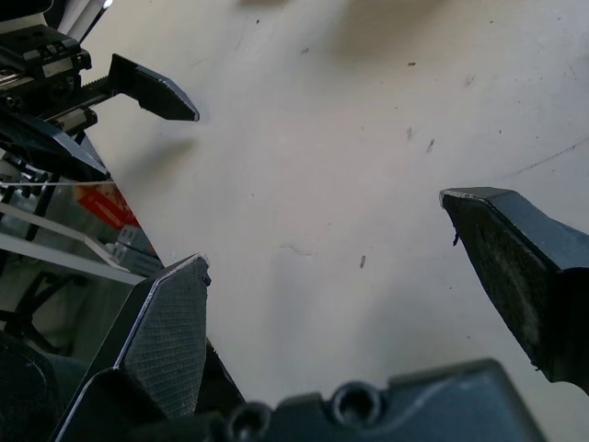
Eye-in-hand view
1. Depth estimate for pixel (546, 50), please. In centimeters, please.
Roughly 15.1cm.
2. Can you tell how far pixel (505, 158) is from the camera? In centimeters, please.
Its depth is about 14.5cm.
3. Which has the larger distance to the camera, pixel (299, 245) or pixel (515, 199)?
Looks like pixel (299, 245).
